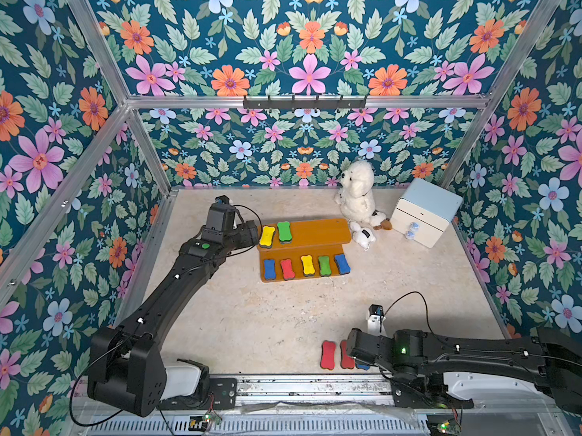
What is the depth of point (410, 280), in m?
0.96
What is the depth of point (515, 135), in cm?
87.7
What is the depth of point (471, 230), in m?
1.08
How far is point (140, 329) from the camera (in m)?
0.43
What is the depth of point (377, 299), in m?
0.92
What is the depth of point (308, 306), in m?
0.91
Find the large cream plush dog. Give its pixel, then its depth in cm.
(356, 195), 99.0 cm
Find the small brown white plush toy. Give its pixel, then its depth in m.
(378, 220), 1.091 m
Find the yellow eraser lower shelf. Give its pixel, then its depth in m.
(309, 268), 0.958 m
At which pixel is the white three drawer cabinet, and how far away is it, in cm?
(433, 208), 96.7 cm
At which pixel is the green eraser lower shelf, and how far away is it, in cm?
(325, 270), 94.7 cm
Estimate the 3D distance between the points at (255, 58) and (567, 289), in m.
1.03
